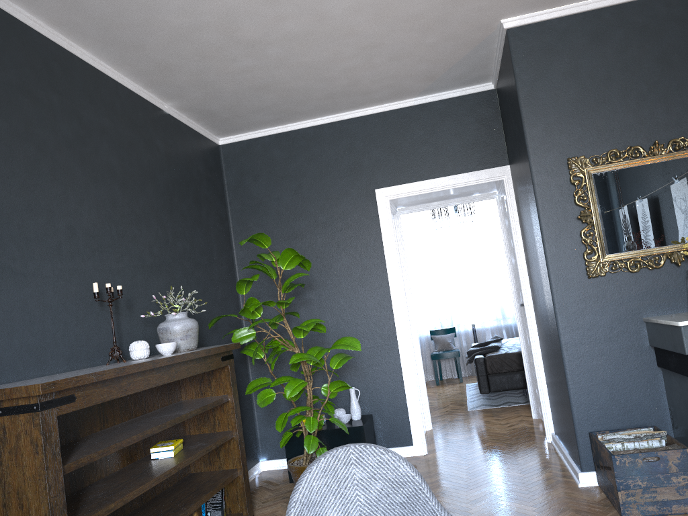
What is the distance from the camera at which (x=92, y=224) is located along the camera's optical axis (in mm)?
3332

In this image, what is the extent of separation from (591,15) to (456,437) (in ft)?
11.7

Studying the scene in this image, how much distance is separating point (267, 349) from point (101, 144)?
1760mm

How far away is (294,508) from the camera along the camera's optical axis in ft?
6.16

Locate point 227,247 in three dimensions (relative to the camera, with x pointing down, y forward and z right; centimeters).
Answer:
(-18, 528, -103)

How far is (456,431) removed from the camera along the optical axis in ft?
18.5

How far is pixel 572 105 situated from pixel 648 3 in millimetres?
772

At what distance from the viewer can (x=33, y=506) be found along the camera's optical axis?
2100 mm

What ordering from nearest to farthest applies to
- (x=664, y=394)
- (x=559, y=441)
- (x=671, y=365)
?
1. (x=671, y=365)
2. (x=664, y=394)
3. (x=559, y=441)

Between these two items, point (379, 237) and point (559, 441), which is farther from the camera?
point (379, 237)

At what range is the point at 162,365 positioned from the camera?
9.56 feet

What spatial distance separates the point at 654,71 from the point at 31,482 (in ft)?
13.0

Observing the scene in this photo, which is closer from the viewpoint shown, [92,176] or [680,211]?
[92,176]

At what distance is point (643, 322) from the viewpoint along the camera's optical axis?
3661mm

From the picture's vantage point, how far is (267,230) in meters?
5.35

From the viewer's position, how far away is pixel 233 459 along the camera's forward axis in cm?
385

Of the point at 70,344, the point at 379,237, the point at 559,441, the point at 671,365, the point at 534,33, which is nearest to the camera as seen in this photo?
the point at 70,344

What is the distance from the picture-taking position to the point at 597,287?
3.72 meters

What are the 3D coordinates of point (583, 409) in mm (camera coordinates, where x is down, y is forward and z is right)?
(882, 3702, 1488)

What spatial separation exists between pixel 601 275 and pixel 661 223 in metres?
0.47

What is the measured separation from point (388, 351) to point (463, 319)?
4.56m

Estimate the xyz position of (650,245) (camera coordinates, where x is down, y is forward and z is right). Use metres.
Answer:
(-0.13, 3.66, 1.88)
